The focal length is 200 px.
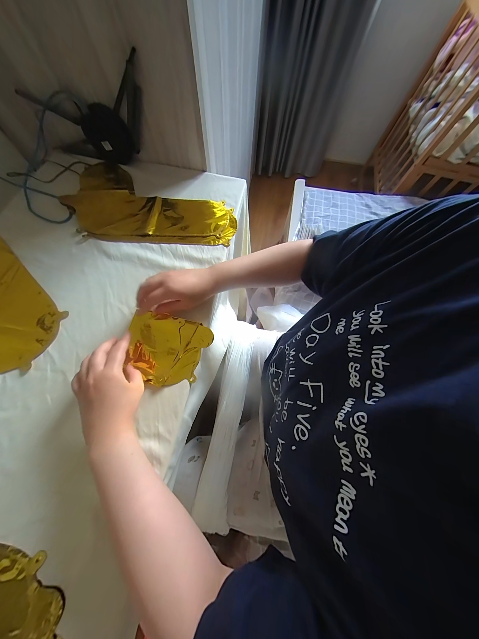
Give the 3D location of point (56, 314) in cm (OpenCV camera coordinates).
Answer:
(-36.5, -1.0, 40.1)

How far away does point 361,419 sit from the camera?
190mm

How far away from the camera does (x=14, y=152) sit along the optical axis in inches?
23.97

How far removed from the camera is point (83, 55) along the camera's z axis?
15.80 inches

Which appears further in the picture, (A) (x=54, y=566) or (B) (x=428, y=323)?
(A) (x=54, y=566)

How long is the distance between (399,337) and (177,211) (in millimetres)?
537

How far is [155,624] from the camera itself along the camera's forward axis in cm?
19.6

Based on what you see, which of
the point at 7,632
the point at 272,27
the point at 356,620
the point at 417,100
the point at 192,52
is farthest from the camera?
the point at 417,100

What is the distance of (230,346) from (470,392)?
471 millimetres

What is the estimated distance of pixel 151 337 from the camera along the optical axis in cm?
37.7

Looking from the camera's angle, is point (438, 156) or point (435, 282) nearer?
point (435, 282)

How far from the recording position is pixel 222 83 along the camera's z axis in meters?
0.561

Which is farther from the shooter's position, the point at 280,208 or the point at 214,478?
the point at 280,208

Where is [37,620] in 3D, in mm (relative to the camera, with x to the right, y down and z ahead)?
(-250, 373, 249)

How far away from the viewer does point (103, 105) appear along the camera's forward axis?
1.516 ft

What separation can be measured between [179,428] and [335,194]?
1.262 meters

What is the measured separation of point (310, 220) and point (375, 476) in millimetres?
1043

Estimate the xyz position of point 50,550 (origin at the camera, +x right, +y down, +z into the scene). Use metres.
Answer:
(-0.258, 0.316, 0.275)

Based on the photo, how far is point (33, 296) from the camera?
412 millimetres

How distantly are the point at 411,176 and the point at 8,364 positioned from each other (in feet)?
5.676

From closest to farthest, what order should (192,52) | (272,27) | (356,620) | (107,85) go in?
(356,620), (192,52), (107,85), (272,27)

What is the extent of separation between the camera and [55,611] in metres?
0.252

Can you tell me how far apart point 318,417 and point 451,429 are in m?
0.134
